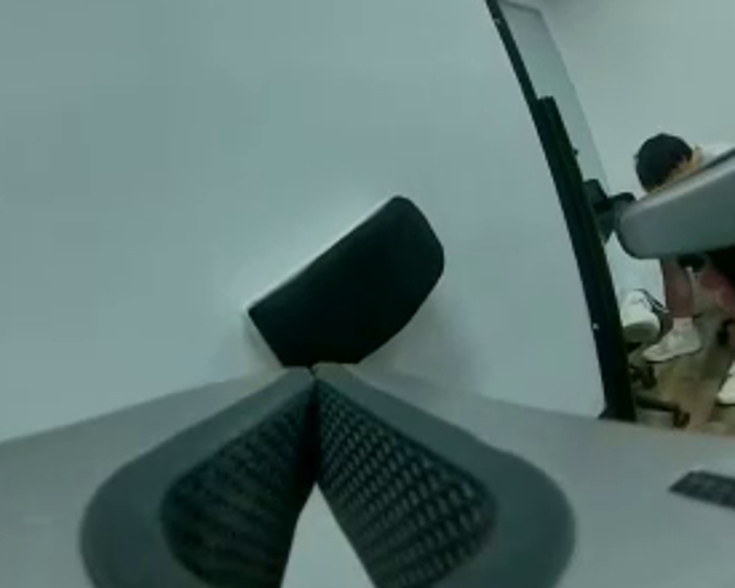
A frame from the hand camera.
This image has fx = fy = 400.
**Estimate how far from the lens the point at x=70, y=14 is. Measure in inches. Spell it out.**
five inches

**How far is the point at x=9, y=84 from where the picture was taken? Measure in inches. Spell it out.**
five inches

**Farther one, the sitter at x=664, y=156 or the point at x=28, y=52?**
the sitter at x=664, y=156

